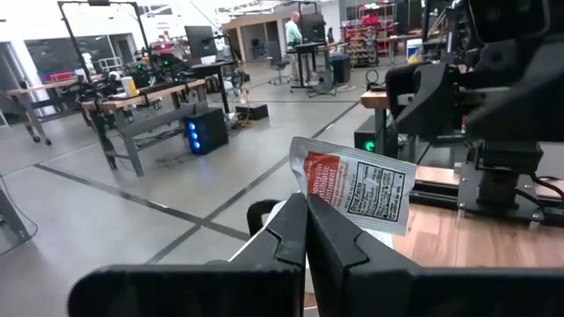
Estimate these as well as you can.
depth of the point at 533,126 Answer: 0.167 m
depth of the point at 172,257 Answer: 1.716 m
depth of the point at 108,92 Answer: 2.466 m
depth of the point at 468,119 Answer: 0.162 m
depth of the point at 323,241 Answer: 0.075 m
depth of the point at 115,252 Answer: 1.836 m
